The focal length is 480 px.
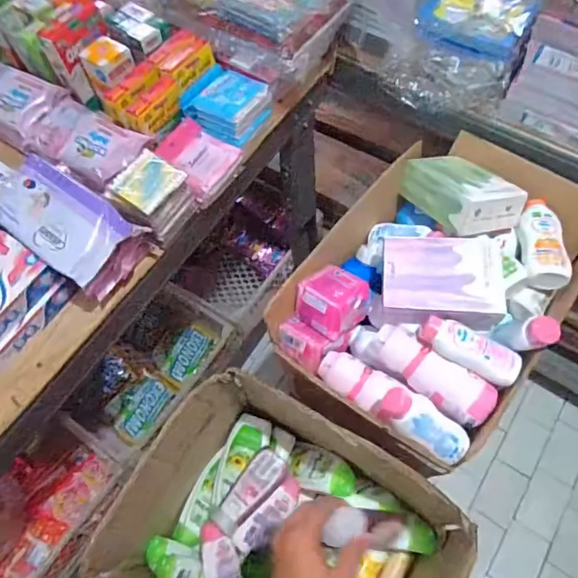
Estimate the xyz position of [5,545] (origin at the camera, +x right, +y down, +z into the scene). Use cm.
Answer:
(-60.1, 54.3, 101.9)

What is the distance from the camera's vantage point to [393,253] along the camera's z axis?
2.106ft

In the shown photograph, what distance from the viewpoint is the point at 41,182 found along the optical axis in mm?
604

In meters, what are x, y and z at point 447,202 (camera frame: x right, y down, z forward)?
(0.226, -0.122, 0.683)

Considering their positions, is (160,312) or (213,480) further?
(160,312)

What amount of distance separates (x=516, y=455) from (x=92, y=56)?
1.296 m

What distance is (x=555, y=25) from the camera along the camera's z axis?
62.6 cm

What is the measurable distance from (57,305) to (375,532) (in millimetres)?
472

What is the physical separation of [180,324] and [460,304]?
874mm

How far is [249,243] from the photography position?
1388 mm

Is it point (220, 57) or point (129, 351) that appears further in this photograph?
point (129, 351)

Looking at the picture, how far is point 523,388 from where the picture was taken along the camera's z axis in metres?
1.305

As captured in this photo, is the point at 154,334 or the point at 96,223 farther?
the point at 154,334

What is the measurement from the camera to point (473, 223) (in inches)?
26.29

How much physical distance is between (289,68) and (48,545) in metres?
1.080

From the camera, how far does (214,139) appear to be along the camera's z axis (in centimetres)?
70.2

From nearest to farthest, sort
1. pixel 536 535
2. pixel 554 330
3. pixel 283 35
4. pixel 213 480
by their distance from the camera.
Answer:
1. pixel 554 330
2. pixel 283 35
3. pixel 213 480
4. pixel 536 535

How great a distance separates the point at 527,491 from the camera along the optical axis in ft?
4.001

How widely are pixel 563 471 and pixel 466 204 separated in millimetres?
944

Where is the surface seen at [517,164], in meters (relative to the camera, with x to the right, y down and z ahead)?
(0.359, -0.196, 0.754)

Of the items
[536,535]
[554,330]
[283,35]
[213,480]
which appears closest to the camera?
[554,330]

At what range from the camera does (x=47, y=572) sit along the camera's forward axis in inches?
39.69

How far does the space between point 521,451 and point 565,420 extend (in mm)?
148
